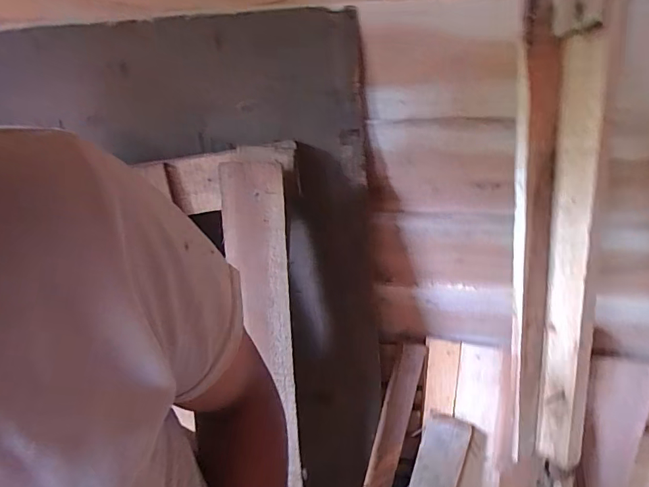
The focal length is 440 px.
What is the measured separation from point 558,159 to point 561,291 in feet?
0.580

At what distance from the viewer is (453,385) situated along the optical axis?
3.071 ft

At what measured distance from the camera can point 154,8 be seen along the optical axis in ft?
2.346

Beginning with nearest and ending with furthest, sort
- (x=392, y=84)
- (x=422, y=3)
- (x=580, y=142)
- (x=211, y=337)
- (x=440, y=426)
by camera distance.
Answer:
1. (x=211, y=337)
2. (x=580, y=142)
3. (x=422, y=3)
4. (x=392, y=84)
5. (x=440, y=426)

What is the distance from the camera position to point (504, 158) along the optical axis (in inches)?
28.27

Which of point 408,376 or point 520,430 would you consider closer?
point 520,430

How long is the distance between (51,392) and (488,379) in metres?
0.876

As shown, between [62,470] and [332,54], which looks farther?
[332,54]

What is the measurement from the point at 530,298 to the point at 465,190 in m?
0.243

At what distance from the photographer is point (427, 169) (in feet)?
2.510

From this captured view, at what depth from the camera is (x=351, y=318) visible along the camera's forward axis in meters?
0.964

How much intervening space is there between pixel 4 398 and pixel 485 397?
2.999 ft

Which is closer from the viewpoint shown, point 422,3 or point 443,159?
point 422,3

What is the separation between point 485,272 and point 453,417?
1.115 feet

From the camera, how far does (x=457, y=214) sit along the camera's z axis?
0.799 meters

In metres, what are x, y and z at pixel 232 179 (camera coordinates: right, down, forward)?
(-0.138, -0.096, 0.654)

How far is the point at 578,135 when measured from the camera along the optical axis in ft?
1.783

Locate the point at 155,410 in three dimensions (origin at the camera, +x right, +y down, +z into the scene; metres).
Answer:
(-0.079, 0.078, 0.204)

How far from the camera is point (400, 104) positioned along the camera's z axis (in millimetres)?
715

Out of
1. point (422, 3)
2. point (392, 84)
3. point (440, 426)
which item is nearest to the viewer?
point (422, 3)

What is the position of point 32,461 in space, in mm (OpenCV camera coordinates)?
(-111, 83, 167)

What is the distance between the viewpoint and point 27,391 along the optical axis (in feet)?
0.545

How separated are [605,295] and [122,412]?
0.880m
